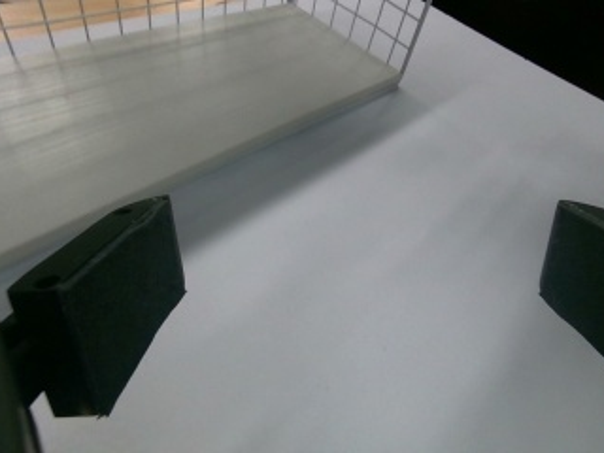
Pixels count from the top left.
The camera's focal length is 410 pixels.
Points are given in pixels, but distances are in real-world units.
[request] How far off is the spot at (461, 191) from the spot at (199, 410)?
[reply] 23.8 cm.
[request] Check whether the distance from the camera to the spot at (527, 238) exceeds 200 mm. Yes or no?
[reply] Yes.
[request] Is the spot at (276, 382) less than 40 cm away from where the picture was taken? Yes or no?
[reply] Yes.
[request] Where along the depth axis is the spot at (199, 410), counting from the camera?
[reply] 18.2 cm.
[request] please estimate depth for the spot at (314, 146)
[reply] 31.4 cm.
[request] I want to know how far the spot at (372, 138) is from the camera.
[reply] 33.3 cm.
